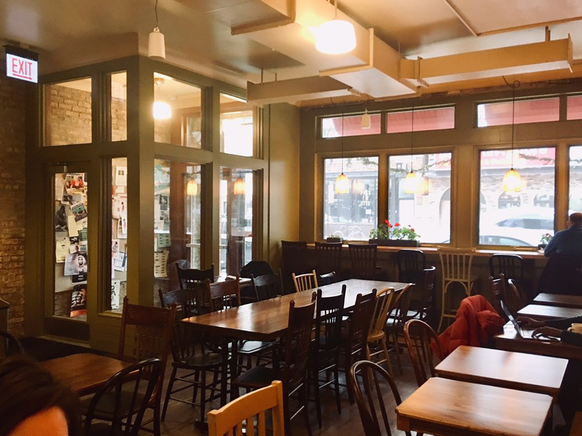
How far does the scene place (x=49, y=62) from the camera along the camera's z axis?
5.82m

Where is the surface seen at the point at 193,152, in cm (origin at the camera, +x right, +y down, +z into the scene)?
(-111, -74, 597)

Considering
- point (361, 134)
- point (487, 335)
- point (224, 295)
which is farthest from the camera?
point (361, 134)

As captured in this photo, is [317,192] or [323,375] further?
[317,192]

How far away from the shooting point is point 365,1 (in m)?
4.38

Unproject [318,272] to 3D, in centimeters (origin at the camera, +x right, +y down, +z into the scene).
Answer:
(39, 77, 742)

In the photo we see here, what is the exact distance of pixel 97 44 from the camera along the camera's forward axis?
5.43 m

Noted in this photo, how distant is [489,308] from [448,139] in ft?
13.3

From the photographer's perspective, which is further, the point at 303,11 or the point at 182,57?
the point at 182,57

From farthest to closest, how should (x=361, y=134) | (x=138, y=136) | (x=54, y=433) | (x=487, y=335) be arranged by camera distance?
(x=361, y=134)
(x=138, y=136)
(x=487, y=335)
(x=54, y=433)

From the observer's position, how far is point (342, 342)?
452 centimetres

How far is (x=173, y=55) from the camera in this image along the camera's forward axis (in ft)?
18.2

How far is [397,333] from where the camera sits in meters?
5.14

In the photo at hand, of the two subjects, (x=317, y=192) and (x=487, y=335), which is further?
(x=317, y=192)

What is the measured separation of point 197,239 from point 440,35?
349 centimetres

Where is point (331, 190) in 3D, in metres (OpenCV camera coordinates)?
(0.63, -0.44, 8.16)

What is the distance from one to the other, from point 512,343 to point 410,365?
222cm

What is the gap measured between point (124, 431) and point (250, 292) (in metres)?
3.07

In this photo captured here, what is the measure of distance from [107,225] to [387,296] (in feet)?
10.1

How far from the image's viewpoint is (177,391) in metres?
3.81

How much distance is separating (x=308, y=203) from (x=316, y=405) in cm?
465

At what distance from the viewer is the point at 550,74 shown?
21.5 feet

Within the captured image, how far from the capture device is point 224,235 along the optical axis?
6689 mm
